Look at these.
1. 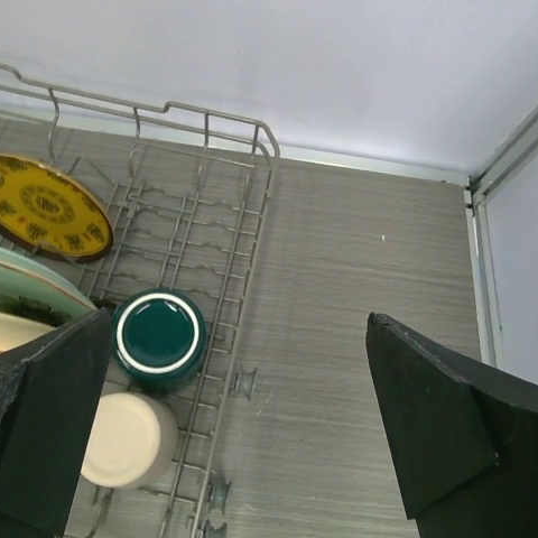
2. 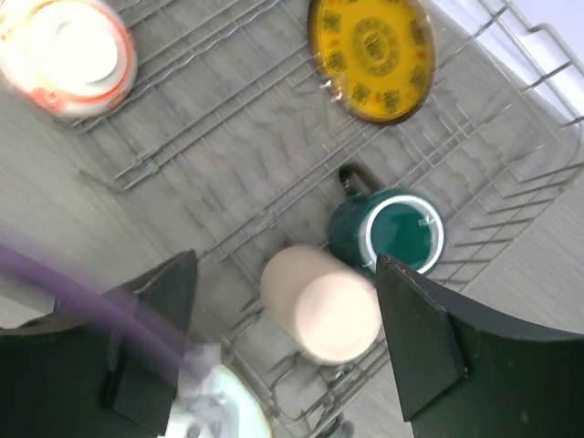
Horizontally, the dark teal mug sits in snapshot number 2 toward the right.
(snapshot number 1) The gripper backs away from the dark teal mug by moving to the right.
